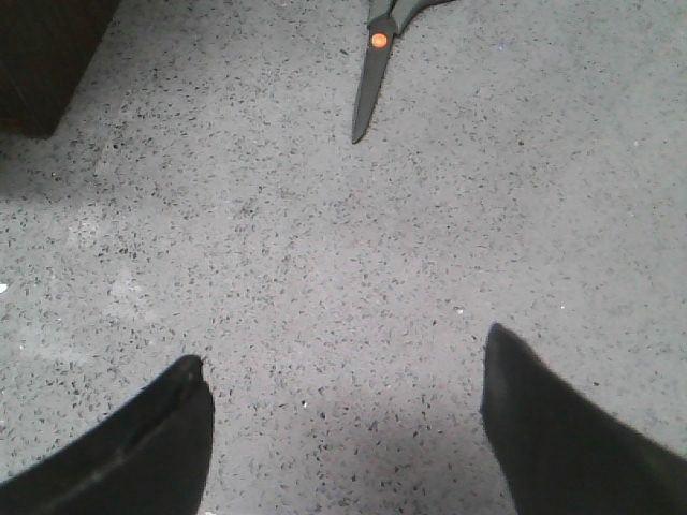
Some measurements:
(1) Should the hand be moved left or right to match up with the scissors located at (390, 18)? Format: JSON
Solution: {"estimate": "right"}
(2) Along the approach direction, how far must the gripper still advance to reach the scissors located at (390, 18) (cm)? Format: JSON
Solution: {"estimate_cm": 28.2}
